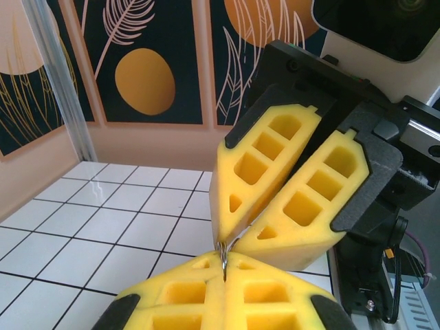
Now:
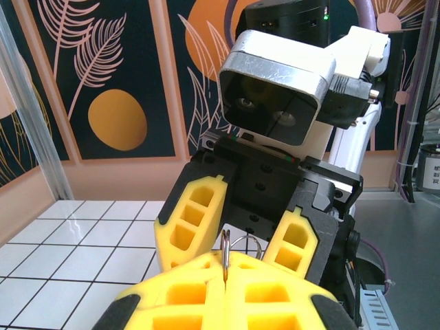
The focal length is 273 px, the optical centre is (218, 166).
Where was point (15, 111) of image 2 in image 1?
[42, 66]
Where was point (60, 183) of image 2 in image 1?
[84, 145]
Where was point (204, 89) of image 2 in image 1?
[239, 53]
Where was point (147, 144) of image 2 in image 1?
[174, 109]
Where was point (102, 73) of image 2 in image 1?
[132, 29]
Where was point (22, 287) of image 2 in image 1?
[47, 242]
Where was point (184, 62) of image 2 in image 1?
[220, 21]
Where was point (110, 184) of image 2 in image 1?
[134, 149]
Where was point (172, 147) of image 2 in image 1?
[200, 114]
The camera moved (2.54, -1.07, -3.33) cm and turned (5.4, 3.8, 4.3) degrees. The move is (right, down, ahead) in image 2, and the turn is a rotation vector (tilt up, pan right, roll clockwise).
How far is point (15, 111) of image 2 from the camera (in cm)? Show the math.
In image 1: (42, 66)
Lens distortion: small
Corrected for the turn = (42, 66) rotated by (-5.4, -3.8, -4.3) degrees = (14, 105)
Parallax in y = 105 − 111 = -6 px, too small to triangulate
Depth by eye ≈ 75.6 cm
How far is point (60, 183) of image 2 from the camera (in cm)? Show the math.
In image 1: (84, 145)
Lens distortion: small
Corrected for the turn = (84, 145) rotated by (-5.4, -3.8, -4.3) degrees = (61, 182)
Parallax in x = 61 − 60 = 1 px, too small to triangulate
Depth by eye ≈ 87.8 cm
